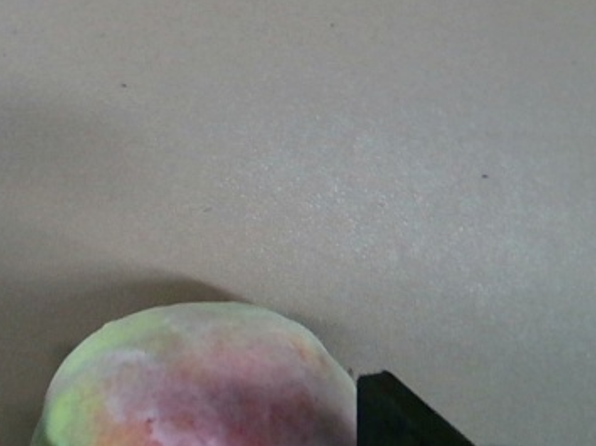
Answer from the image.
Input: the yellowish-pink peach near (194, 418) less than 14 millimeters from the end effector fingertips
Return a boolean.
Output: False
